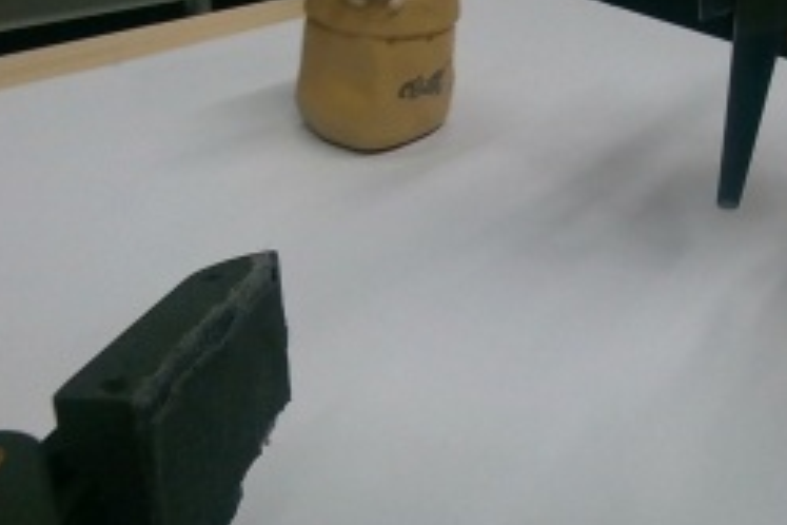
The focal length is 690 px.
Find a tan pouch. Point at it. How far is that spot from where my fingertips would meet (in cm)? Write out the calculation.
Where the fingertips would meet: at (554, 292), depth: about 11.4 cm
Tan pouch: at (380, 64), depth: about 32.5 cm
Forward = object depth - fingertip depth = 32.5 - 11.4 = 21.1 cm
Right of the fingertips: about -6.4 cm
Down from the fingertips: about -9.4 cm
Total distance = sqrt(forward^2 + right^2 + down^2) = sqrt(21.1^2 + (-6.4)^2 + (-9.4)^2) = 24.0 cm
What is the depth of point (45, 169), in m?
0.304
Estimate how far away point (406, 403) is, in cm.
22.3
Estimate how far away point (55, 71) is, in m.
0.431
